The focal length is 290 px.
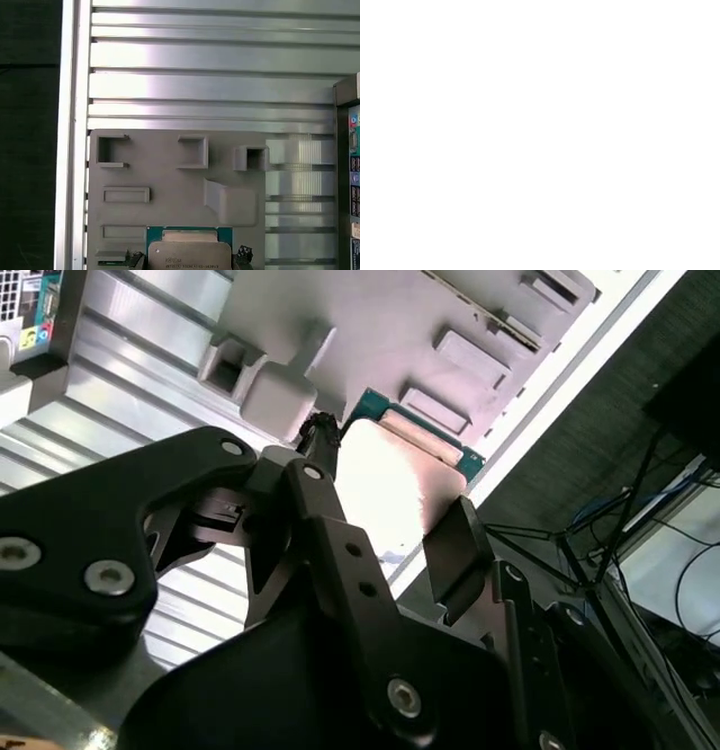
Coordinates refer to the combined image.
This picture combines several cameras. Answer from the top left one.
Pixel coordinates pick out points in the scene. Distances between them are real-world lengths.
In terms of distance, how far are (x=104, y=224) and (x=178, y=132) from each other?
14.3 cm

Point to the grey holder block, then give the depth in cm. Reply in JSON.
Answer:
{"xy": [172, 190], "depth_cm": 35.9}

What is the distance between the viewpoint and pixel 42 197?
1.160 meters

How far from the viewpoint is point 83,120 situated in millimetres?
367

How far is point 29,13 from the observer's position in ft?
4.038

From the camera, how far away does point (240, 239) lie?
358 mm

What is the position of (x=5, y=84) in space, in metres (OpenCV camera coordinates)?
(-0.726, -0.213, 1.203)

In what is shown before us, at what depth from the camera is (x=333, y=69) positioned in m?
0.392

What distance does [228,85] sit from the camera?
382 mm

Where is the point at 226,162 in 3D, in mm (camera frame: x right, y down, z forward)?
(57, 34, 366)

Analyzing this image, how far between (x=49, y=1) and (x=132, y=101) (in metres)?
1.117

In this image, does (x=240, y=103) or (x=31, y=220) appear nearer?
(x=240, y=103)

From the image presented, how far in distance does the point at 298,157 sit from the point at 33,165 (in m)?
1.098

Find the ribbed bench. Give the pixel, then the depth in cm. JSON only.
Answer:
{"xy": [216, 58], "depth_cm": 38.4}

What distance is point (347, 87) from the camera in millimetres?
351

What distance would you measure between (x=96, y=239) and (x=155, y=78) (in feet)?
0.703

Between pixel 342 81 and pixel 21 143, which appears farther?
pixel 21 143

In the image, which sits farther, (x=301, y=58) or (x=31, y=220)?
(x=31, y=220)

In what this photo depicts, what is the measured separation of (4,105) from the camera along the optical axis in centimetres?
119.4
